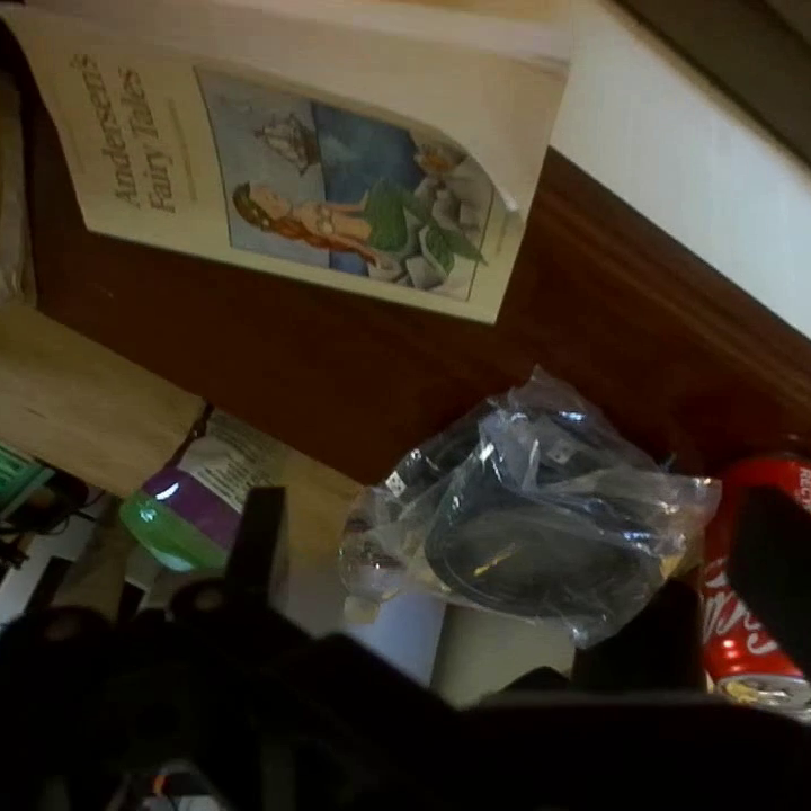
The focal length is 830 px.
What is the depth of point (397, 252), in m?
0.358
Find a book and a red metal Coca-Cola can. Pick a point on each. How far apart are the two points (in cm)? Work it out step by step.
Book: pixel (300, 144), depth ≈ 31.9 cm
Red metal Coca-Cola can: pixel (755, 677), depth ≈ 39.0 cm
Gap in the image plane ≈ 31.0 cm
Depth gap = 39.0 − 31.9 = 7.1 cm
Straight-line distance = √(gap in the image plane² + depth gap²) = √(31.0² + 7.1²) = 31.8 cm
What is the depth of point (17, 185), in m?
0.407
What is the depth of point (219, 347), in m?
0.480
